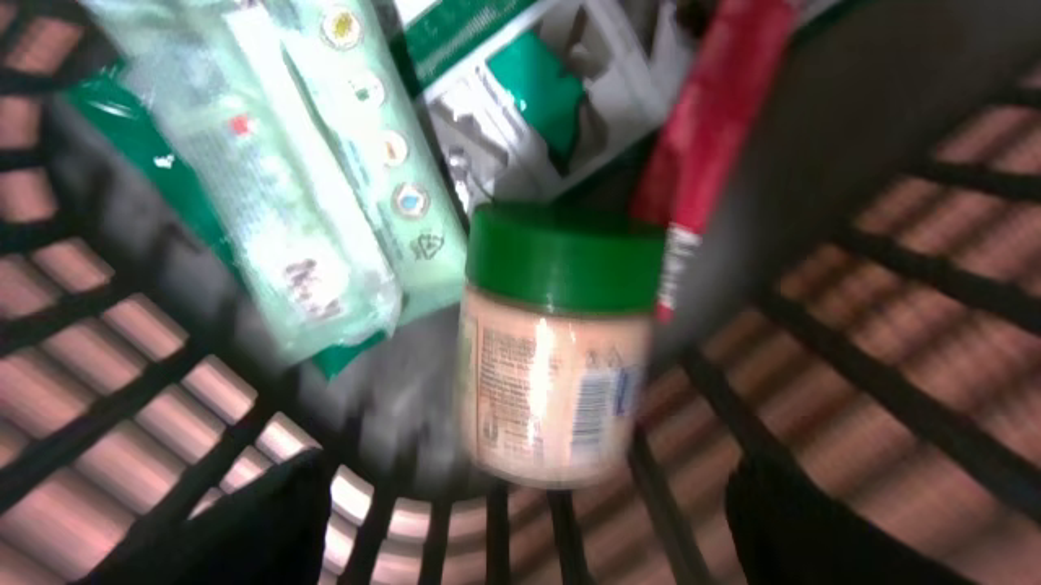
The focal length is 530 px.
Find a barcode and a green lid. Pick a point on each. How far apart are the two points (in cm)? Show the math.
Barcode: pixel (597, 381), depth ≈ 16.2 cm
Green lid: pixel (570, 260), depth ≈ 15.1 cm
Difference in the image plane ≈ 3.7 cm
Depth difference = 16.2 - 15.1 = 1.1 cm
Total distance = √(difference in the image plane² + depth difference²) = √(3.7² + 1.1²) = 3.9 cm
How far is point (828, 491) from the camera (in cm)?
13.4
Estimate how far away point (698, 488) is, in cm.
16.3
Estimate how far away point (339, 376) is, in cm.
22.8
